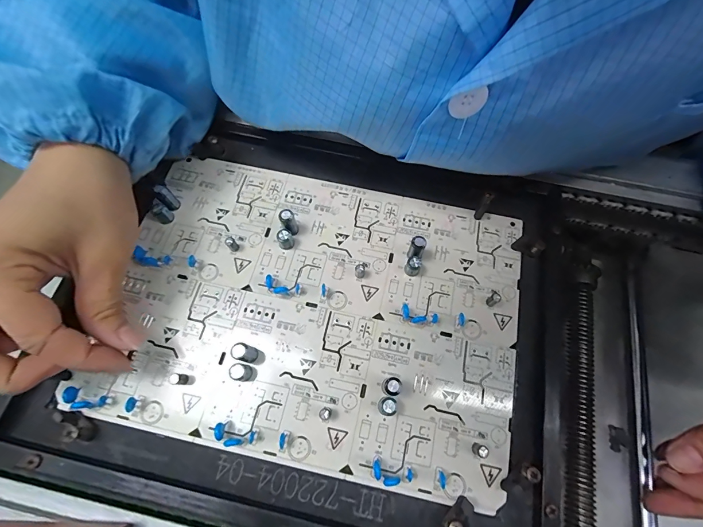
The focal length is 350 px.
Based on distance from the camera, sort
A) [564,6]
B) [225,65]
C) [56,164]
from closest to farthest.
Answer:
[564,6] < [56,164] < [225,65]

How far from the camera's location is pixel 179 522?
19.0cm

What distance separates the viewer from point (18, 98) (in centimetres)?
17.6

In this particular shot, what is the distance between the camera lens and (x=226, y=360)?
0.221 metres

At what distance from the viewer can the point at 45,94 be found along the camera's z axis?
177 mm

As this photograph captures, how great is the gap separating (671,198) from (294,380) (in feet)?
1.015

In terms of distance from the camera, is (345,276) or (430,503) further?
(345,276)

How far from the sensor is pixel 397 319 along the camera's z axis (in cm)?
22.8

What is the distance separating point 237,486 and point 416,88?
0.234 metres

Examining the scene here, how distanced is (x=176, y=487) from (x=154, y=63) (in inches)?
9.91

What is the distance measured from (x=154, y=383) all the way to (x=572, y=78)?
280 millimetres

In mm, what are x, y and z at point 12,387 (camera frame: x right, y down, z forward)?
(-164, 61, 176)

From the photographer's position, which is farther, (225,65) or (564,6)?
(225,65)

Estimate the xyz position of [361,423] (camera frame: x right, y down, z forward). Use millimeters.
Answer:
(7, 96, 206)

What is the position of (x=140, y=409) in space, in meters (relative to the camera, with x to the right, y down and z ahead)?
(-0.125, 0.087, 0.212)

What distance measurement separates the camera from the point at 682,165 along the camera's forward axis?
0.258 meters

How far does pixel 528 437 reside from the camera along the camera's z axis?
197 millimetres

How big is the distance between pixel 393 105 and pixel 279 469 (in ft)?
0.690

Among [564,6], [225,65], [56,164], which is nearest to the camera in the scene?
[564,6]

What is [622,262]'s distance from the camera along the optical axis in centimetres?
32.0

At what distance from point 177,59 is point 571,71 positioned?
231 millimetres

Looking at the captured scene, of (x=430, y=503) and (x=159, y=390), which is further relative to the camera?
(x=159, y=390)

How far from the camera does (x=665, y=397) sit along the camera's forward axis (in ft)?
1.013
